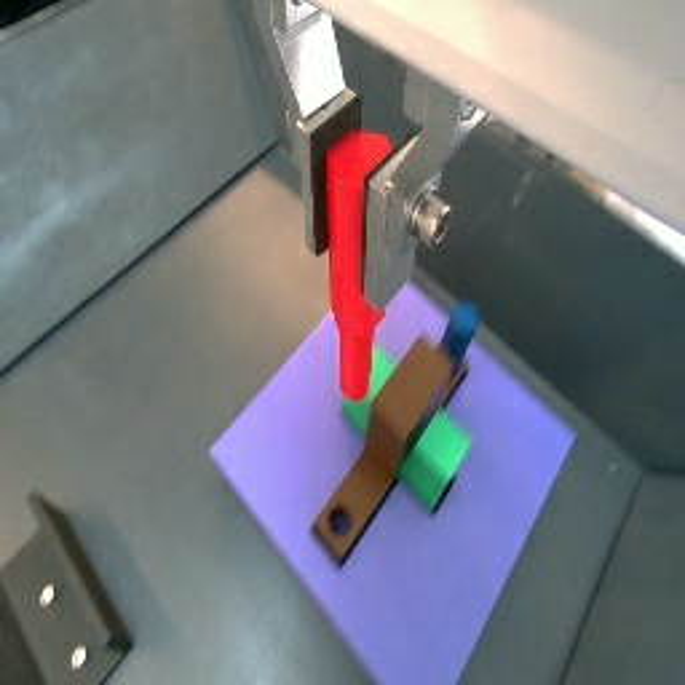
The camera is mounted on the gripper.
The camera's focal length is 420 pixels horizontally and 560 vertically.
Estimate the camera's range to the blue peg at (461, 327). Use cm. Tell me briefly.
Roughly 33.6 cm.
